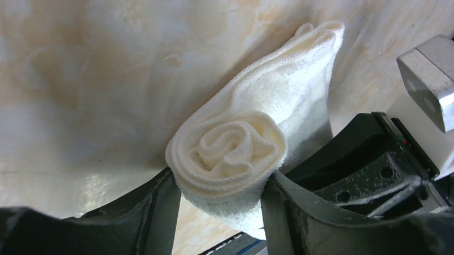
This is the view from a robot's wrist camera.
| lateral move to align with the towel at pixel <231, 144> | Right by 0.3 in. |
